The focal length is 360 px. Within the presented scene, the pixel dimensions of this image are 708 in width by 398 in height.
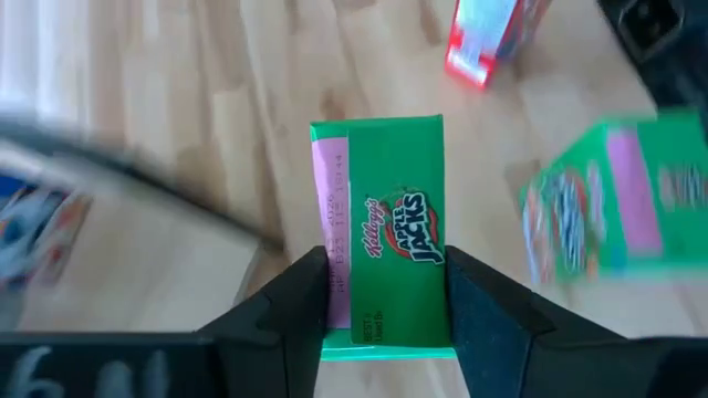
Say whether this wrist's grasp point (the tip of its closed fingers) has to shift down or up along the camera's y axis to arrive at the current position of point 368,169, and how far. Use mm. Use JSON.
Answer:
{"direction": "up", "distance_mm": 28}

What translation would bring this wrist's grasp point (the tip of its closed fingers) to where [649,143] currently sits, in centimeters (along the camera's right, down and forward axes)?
(12.0, -4.6, 4.8)

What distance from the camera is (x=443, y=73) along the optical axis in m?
0.316

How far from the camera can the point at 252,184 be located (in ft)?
1.018

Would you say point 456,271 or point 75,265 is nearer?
point 456,271

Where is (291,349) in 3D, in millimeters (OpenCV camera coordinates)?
(-12, 27, 67)

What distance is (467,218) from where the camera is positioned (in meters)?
0.281

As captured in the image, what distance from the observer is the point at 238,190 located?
1.018 ft

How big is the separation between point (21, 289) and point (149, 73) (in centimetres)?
22.2

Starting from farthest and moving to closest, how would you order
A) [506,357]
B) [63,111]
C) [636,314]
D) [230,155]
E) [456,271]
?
[63,111] → [230,155] → [636,314] → [456,271] → [506,357]

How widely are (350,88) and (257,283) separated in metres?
0.186

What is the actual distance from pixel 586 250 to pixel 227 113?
300 millimetres

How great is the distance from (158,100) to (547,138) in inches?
13.93

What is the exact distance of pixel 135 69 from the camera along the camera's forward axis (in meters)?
0.358

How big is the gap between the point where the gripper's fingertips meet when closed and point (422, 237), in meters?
0.019

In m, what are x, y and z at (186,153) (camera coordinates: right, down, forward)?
(-0.155, -0.045, 0.326)

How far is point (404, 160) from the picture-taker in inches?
3.82

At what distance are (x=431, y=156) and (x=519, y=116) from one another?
0.785 feet

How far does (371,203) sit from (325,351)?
0.041 meters

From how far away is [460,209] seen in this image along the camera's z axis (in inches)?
11.16

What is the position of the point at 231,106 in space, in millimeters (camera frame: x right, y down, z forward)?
(-116, -90, 333)

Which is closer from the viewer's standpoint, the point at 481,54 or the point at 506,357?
the point at 506,357

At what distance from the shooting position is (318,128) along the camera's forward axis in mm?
100

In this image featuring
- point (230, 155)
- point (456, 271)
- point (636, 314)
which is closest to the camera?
point (456, 271)

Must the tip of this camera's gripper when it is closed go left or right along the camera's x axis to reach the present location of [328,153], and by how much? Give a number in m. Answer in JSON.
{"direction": "left", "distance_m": 0.018}

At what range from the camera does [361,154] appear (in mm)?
98

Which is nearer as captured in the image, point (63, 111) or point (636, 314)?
point (636, 314)
